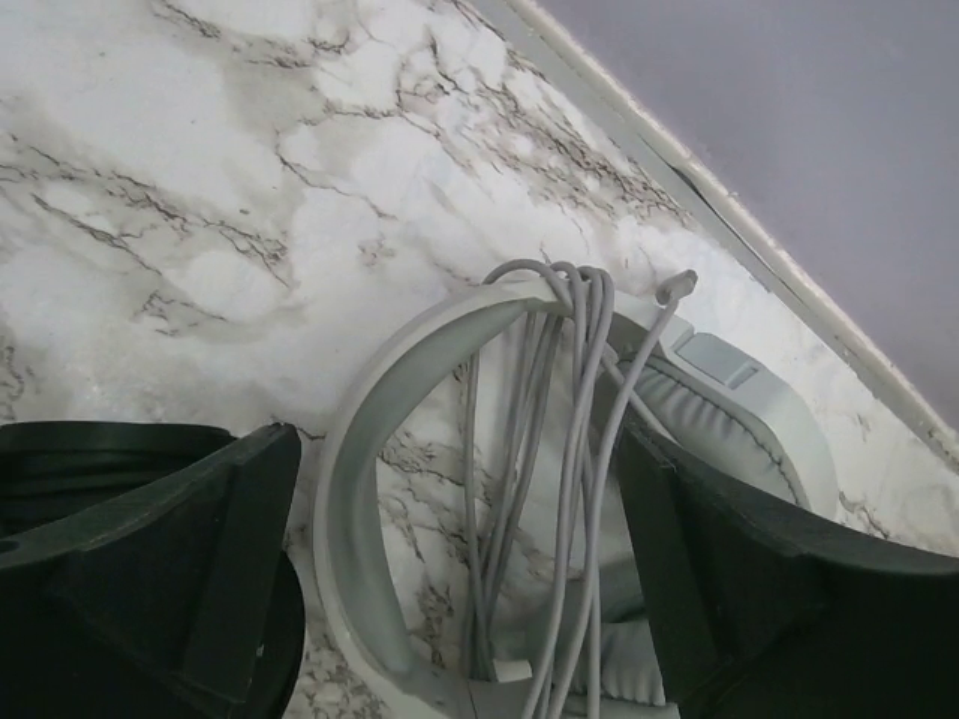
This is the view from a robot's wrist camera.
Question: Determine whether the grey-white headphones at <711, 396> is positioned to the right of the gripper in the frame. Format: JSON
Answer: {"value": true}

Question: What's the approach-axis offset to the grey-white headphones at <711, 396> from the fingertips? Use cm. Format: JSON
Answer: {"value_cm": 4.2}

